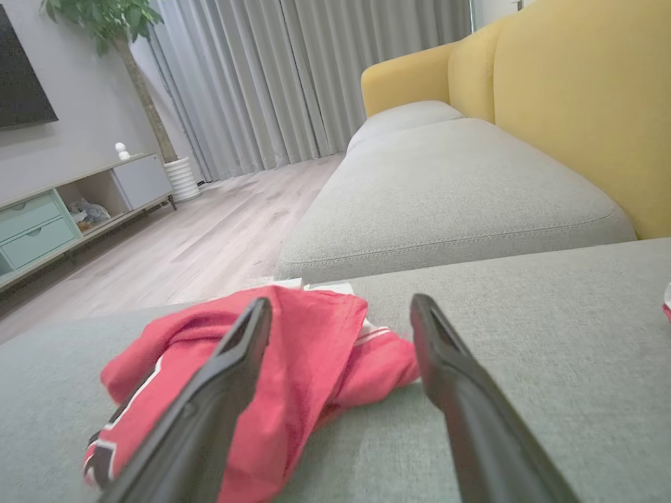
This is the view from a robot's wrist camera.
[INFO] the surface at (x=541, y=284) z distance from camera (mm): 289
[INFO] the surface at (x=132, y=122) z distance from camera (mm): 3051
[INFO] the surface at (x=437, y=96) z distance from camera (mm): 2426
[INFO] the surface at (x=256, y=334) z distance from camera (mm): 90
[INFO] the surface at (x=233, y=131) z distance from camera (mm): 3626
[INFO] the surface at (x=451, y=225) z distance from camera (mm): 518
